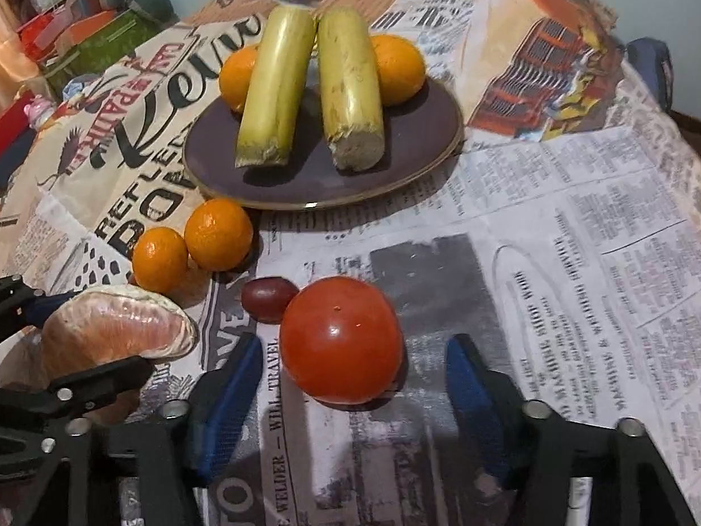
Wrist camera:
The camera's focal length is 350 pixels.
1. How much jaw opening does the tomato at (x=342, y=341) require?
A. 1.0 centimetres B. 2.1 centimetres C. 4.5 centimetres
C.
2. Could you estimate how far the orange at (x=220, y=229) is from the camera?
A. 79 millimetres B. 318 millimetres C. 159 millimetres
C.
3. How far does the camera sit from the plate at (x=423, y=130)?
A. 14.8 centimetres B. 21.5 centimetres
B.
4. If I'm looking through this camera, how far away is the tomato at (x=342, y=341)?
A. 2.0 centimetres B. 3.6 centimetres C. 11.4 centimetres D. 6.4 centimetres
C.
